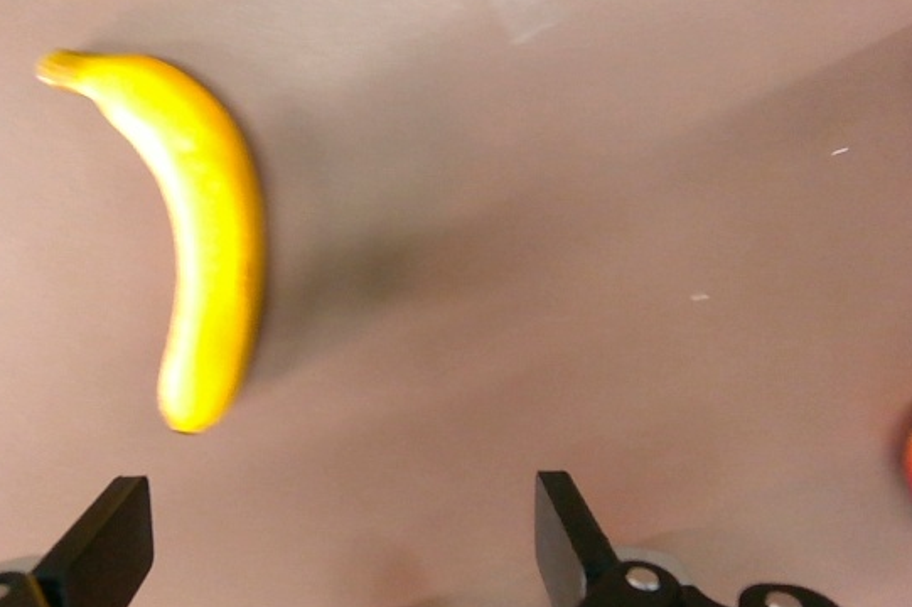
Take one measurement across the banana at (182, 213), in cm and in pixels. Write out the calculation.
Actual size ≈ 16.1 cm
Endpoints: (124, 54), (244, 380)
Size in the image = sqrt((244 - 124)^2 + (380 - 54)^2) = 347 px
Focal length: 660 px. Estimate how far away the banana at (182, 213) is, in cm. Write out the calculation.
Depth = focal length * actual size / size in the image = 660 * 16.1 / 347 = 30.6 cm
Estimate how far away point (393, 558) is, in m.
0.38
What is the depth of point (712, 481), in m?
0.36
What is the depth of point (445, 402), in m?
0.35
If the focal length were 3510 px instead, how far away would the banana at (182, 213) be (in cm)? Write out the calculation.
Depth = focal length * actual size / size in the image = 3510 * 16.1 / 347 = 162.9 cm
